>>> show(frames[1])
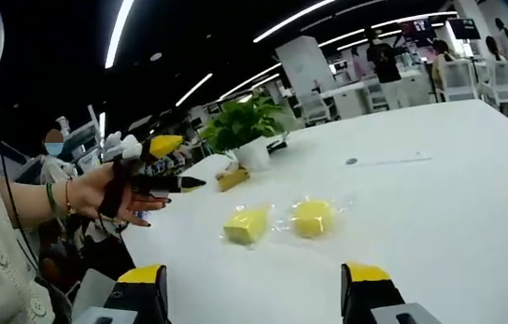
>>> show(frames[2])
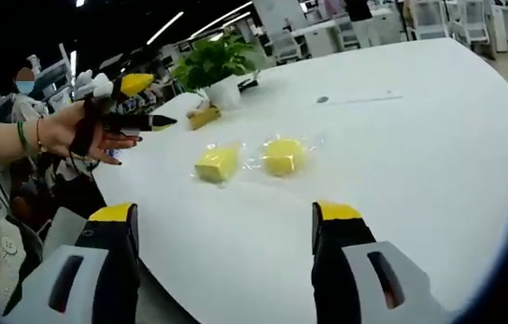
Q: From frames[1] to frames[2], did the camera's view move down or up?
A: down
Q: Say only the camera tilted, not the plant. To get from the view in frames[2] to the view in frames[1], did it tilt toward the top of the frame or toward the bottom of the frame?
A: toward the top of the frame
